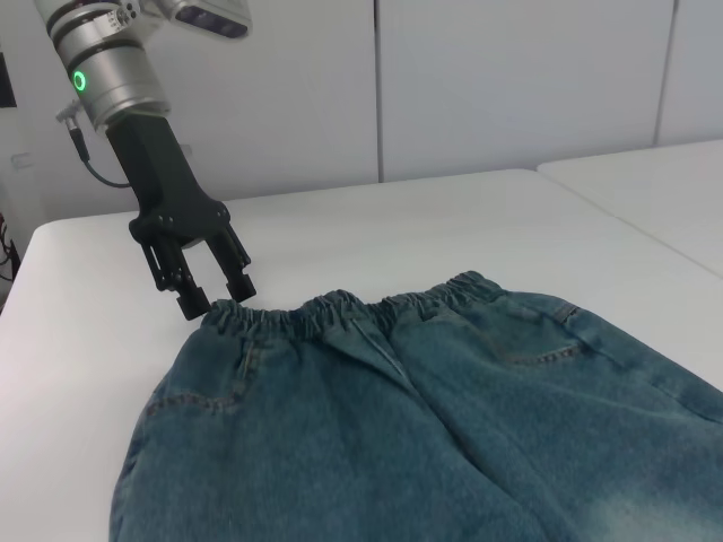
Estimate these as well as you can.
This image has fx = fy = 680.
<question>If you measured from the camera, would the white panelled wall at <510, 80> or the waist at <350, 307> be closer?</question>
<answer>the waist</answer>
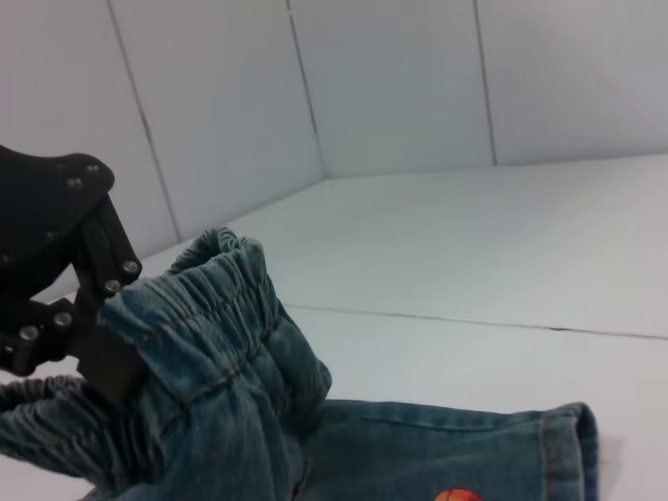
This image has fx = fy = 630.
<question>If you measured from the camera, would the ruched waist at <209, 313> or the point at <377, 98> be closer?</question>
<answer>the ruched waist at <209, 313></answer>
